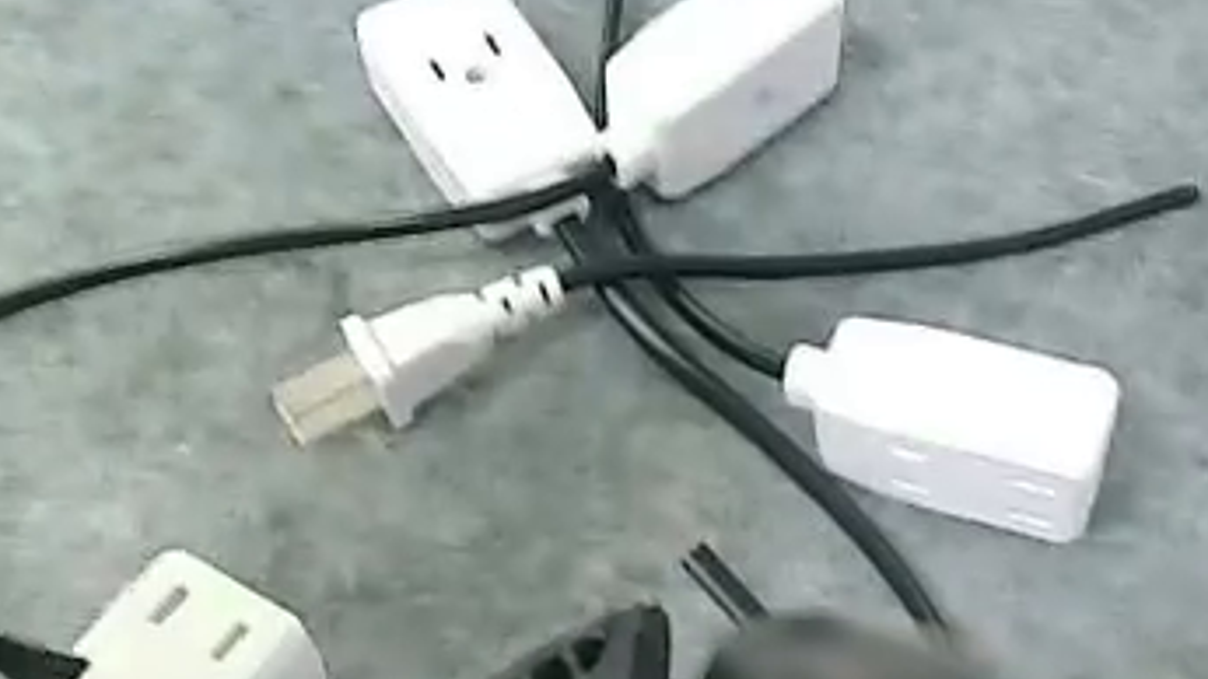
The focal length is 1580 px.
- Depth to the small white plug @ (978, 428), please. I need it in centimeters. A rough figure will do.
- 27 cm
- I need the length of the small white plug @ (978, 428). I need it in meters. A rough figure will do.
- 0.06 m
